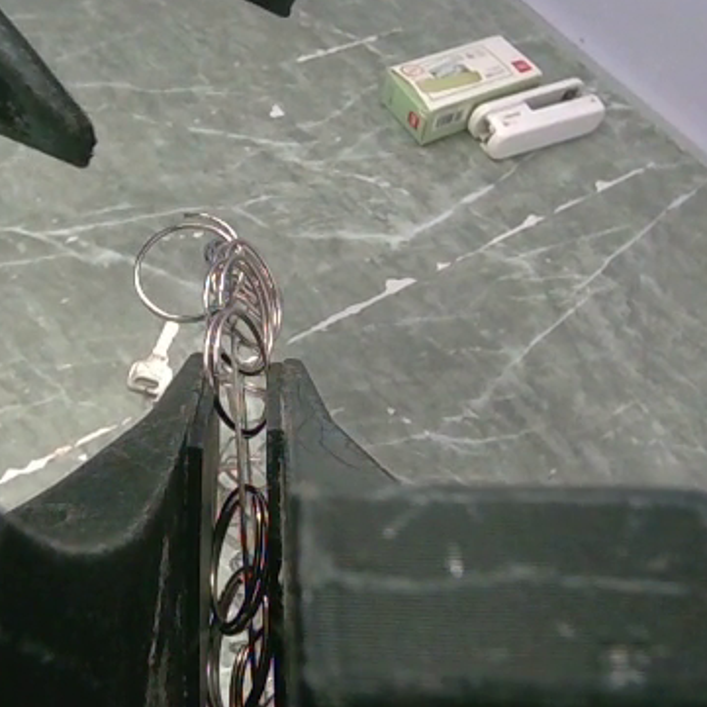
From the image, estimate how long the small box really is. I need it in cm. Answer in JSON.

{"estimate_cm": 11.7}

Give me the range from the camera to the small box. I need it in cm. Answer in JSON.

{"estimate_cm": 56.7}

